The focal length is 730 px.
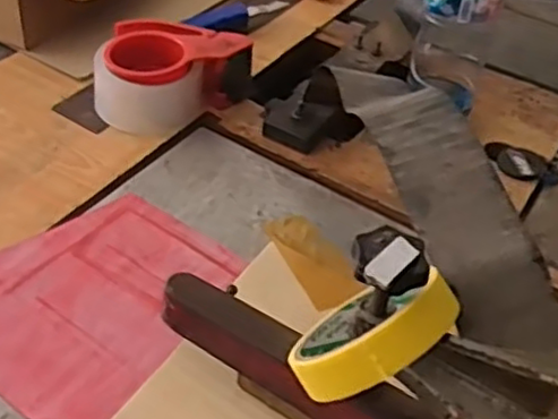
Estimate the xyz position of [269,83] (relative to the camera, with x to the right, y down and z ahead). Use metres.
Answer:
(-0.011, -0.136, 0.774)

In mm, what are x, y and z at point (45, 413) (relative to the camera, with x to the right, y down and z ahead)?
(-144, 123, 456)

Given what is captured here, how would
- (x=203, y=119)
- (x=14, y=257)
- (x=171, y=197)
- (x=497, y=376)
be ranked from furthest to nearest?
1. (x=203, y=119)
2. (x=171, y=197)
3. (x=14, y=257)
4. (x=497, y=376)

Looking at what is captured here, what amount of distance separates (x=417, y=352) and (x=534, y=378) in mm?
51

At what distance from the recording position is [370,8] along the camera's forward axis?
0.916m

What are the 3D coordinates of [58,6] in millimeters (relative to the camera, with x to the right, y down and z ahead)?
(-232, -213, 734)

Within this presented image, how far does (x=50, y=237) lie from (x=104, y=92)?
0.165 m

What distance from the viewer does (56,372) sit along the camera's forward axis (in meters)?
0.476

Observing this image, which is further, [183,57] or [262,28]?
[262,28]

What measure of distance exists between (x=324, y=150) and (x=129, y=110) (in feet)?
0.601

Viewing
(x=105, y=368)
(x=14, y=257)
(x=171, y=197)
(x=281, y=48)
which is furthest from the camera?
(x=281, y=48)

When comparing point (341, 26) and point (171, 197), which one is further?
point (341, 26)

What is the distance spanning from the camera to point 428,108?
19.43 inches

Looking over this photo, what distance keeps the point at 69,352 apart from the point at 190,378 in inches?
3.22

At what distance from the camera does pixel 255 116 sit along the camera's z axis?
71.5cm

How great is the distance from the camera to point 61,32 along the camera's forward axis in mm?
751

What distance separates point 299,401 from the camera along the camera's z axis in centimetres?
43.5

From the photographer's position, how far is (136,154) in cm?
65.4

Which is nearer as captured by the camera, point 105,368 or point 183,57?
point 105,368

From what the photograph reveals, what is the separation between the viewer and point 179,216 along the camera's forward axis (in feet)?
1.949

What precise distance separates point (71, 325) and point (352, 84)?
11.16 inches

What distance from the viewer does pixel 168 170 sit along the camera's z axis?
637 mm
